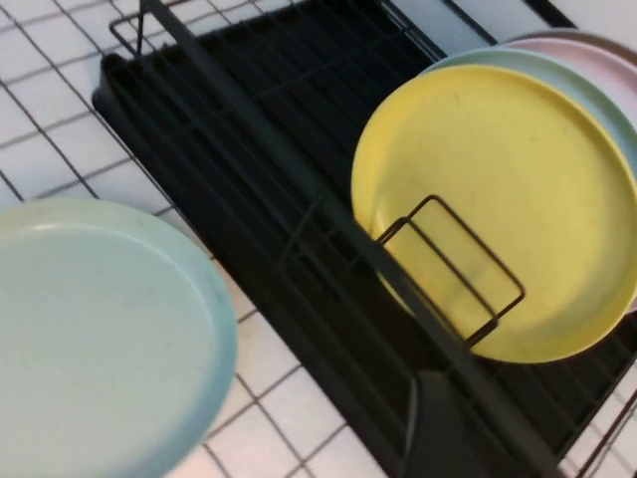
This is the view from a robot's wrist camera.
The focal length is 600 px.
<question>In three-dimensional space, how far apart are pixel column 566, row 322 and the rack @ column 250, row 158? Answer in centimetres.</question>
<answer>Roughly 26.1 centimetres in a straight line.</answer>
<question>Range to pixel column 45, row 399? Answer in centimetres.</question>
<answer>Looks like 35.4 centimetres.</answer>
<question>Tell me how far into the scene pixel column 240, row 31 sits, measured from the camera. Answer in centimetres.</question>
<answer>Somewhere near 54.9 centimetres.</answer>
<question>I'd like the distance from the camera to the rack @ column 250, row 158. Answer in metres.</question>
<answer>Depth: 0.482 metres.</answer>
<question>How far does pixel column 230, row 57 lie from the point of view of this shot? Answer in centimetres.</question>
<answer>Roughly 53.6 centimetres.</answer>
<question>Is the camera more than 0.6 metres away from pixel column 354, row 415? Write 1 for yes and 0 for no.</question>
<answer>0</answer>
